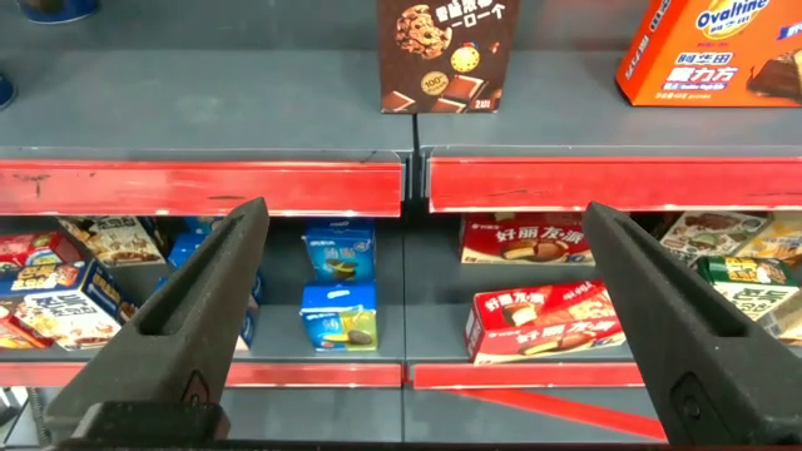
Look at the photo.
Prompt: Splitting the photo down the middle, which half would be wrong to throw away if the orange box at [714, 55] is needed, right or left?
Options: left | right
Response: right

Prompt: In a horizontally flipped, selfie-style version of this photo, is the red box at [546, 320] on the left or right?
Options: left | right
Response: left

